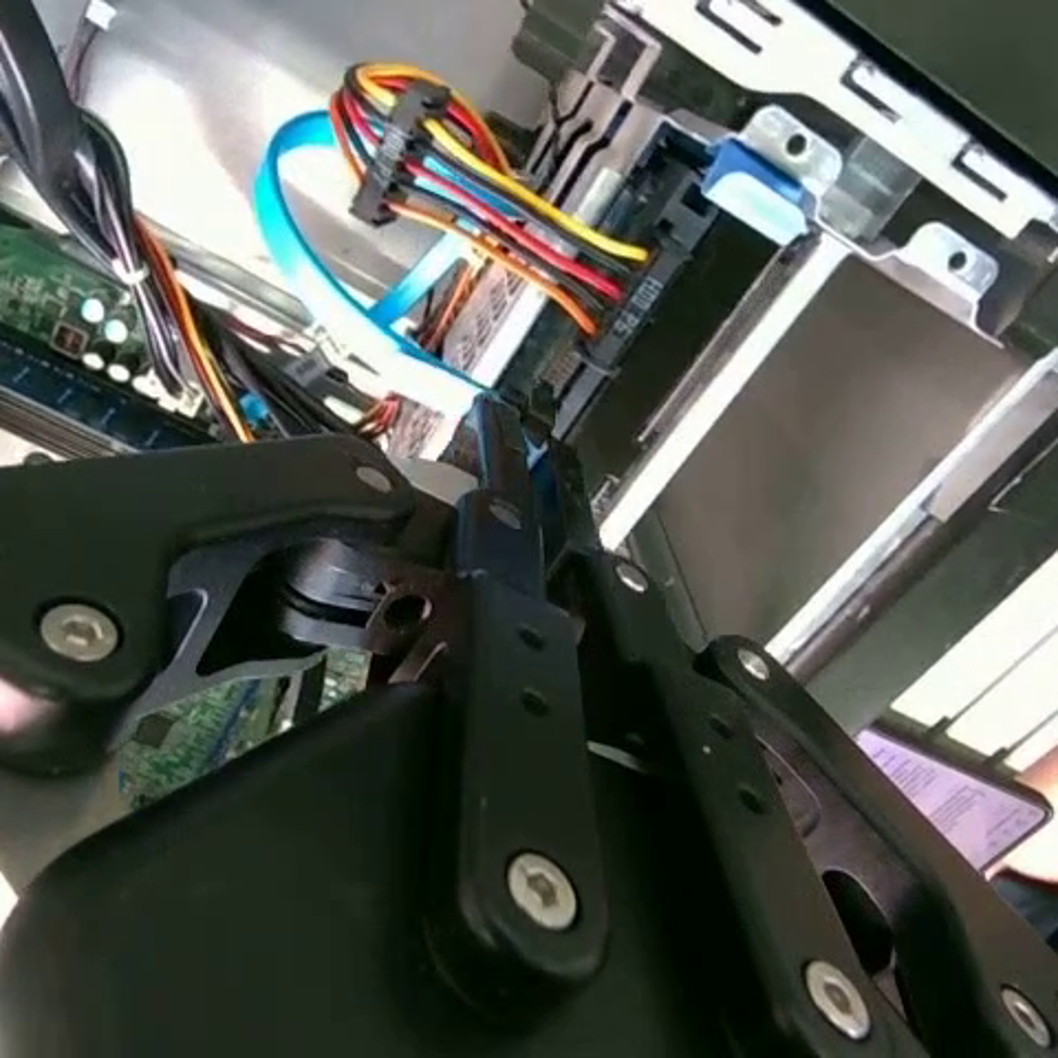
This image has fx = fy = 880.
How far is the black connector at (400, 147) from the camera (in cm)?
14.7
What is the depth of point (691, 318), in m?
0.16
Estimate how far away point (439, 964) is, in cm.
6.2
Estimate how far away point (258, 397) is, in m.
0.26
